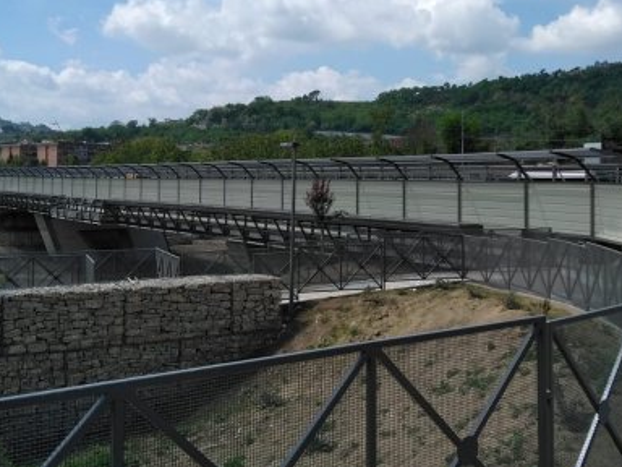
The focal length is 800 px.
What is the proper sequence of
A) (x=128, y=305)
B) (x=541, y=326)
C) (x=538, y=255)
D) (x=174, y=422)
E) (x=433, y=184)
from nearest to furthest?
(x=174, y=422) < (x=541, y=326) < (x=538, y=255) < (x=128, y=305) < (x=433, y=184)

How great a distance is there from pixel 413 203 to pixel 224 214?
12858 mm

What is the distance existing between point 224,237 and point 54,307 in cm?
1756

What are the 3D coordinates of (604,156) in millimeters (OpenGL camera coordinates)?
(6673, 1736, -17749)

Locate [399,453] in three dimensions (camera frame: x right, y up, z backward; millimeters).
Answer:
(479, -1177, -4394)

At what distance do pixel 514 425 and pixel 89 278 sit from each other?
67.5 feet

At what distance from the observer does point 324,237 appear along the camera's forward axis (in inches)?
1087

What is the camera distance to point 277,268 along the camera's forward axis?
23.3m

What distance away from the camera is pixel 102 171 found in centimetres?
5200

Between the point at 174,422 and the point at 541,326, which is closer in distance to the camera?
the point at 174,422

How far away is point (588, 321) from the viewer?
519 centimetres

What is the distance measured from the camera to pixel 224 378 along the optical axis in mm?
3786

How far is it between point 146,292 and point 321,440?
1555 cm

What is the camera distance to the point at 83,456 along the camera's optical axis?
3.47 meters

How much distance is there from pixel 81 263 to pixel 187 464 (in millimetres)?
22195

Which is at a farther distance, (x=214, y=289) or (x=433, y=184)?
(x=433, y=184)

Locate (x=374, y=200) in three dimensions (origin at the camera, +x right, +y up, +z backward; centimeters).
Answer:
(222, 115, -2755)

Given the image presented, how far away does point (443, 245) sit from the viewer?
20806mm

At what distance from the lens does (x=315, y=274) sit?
2337 cm

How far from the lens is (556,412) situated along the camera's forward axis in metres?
5.08

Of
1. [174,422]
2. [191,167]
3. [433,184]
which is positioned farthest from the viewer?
[191,167]

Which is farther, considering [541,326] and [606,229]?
[606,229]

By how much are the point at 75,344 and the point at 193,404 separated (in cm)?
1562
